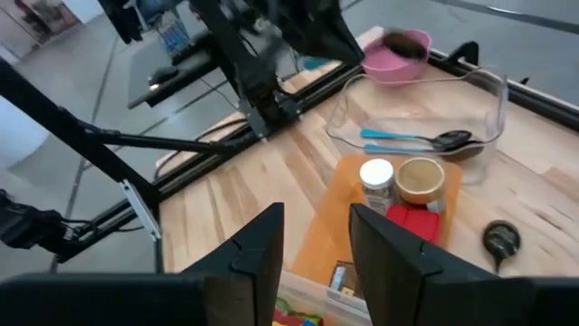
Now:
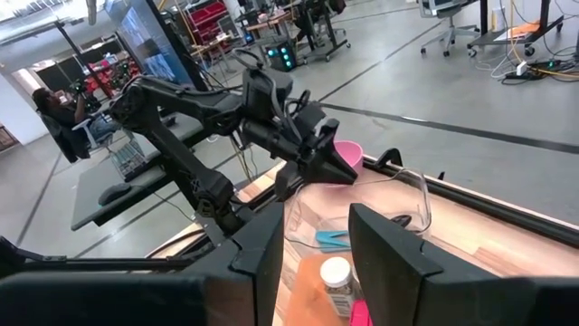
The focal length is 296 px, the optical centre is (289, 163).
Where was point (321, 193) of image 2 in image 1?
[373, 90]
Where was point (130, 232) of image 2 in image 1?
[184, 117]
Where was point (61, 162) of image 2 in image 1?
[119, 43]
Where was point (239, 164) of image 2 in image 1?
[288, 54]
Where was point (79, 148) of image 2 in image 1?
[132, 29]
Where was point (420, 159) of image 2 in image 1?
[497, 63]
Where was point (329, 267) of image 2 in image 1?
[370, 169]
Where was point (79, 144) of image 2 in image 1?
[132, 25]
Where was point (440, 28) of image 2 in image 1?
out of view
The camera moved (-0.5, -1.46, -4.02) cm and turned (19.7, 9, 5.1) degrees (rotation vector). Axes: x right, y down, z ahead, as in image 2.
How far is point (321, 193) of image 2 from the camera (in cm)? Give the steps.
Same point in image 1: (373, 90)
Lens distortion: small
With the camera's turn undone = (373, 90) rotated by (-19.7, -9, -5.1) degrees = (321, 189)
Shift in y = 189 - 193 = -4 px, too small to triangulate
Estimated depth ~ 77.5 cm
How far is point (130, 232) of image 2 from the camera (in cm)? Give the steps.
Same point in image 1: (184, 117)
Lens distortion: small
With the camera's turn undone = (184, 117) rotated by (-19.7, -9, -5.1) degrees = (127, 233)
Shift in x = 127 - 130 = -3 px, too small to triangulate
Estimated depth ~ 282.5 cm
